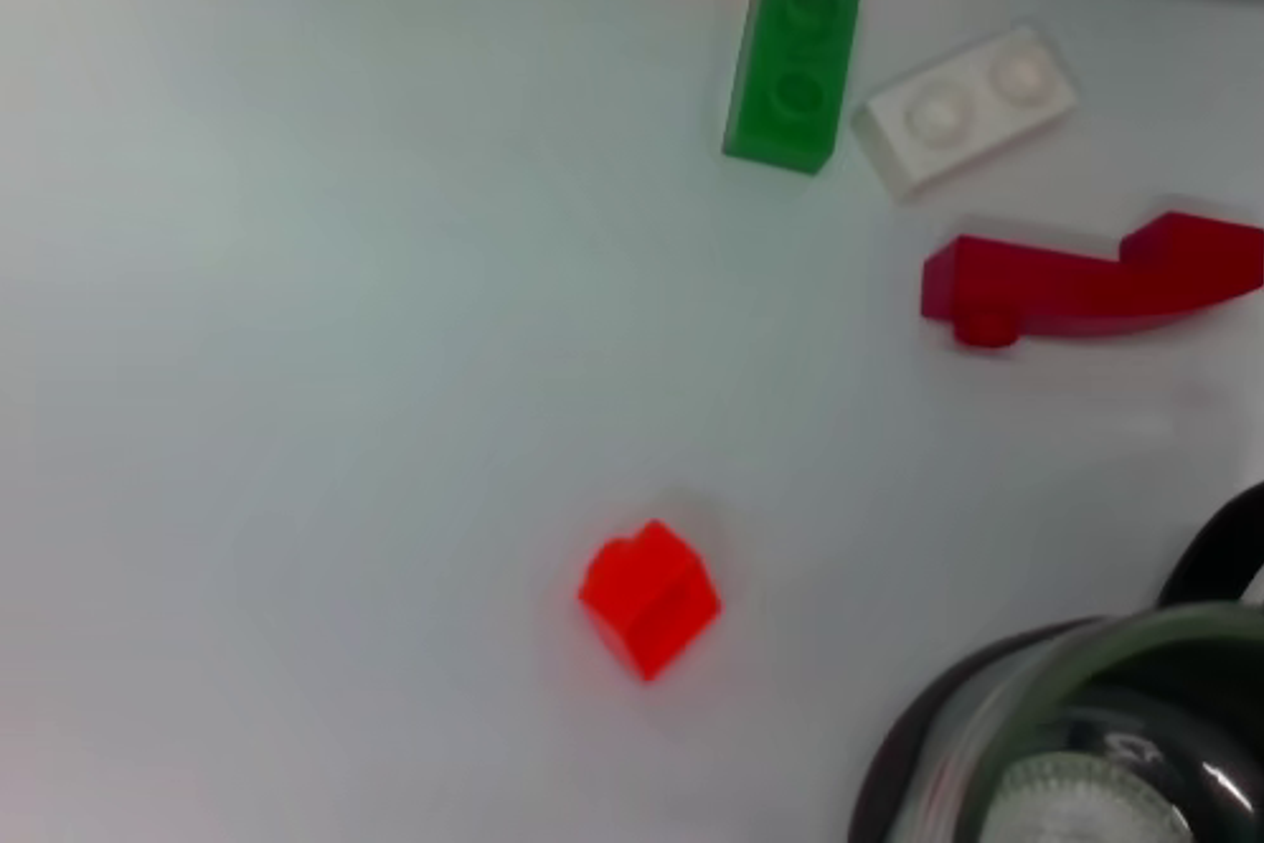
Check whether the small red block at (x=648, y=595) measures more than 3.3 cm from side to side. no
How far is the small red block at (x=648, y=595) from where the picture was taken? 21.8 cm.
